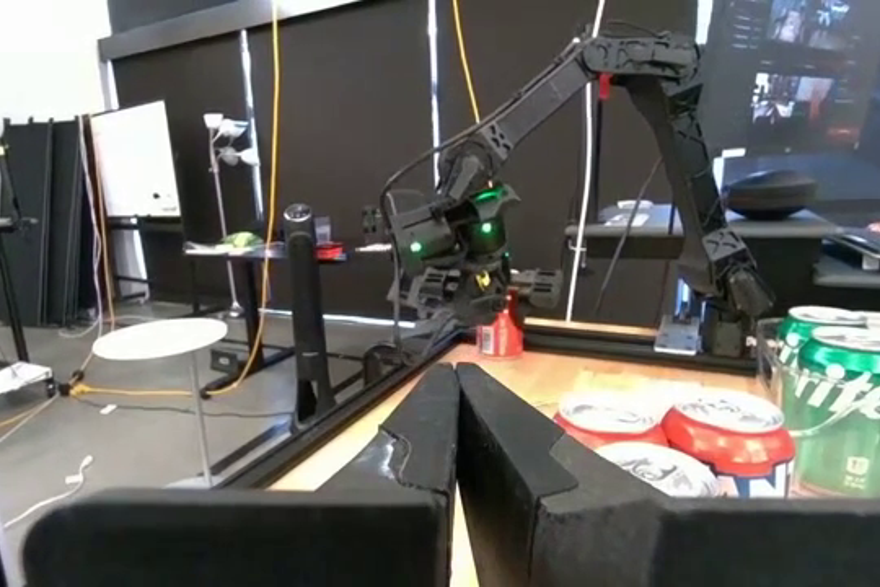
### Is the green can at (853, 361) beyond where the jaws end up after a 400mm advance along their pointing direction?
No

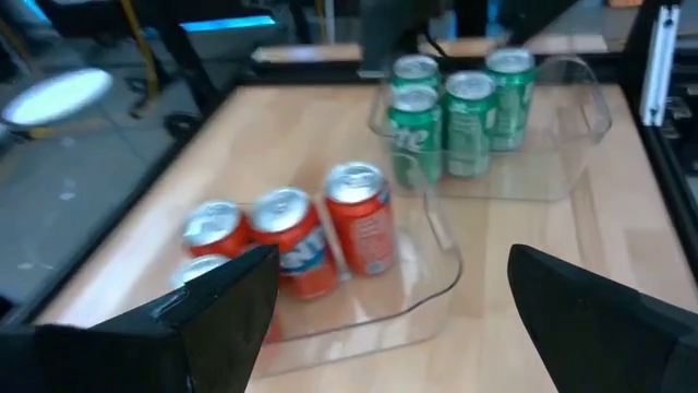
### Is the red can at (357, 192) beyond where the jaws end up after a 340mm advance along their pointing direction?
No

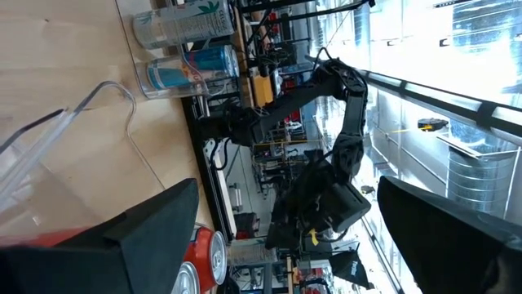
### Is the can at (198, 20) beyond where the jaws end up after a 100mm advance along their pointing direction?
Yes

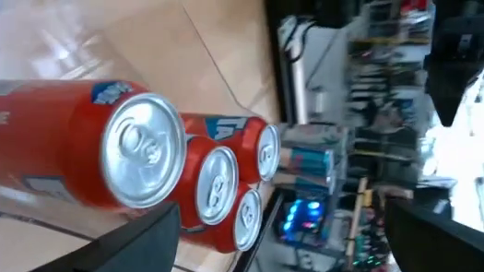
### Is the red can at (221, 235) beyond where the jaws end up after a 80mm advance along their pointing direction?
Yes

